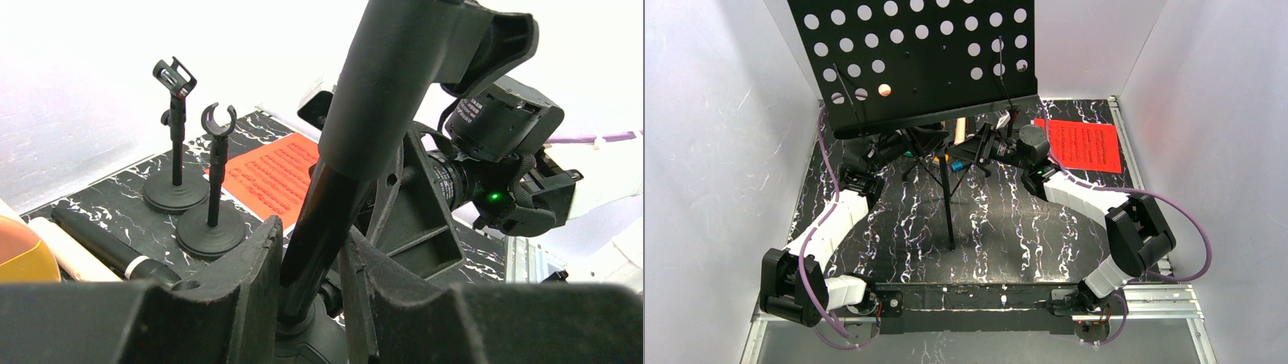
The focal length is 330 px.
How far should I advance the hand so its fingertips are level with the black mic near <113, 254> (m)? -> 0.12 m.
can u tell if the black mic near <113, 254> is left or right of gripper -> Left.
How far is the fingertip position from the cream mic near <67, 258> (m)? -> 0.42 m.
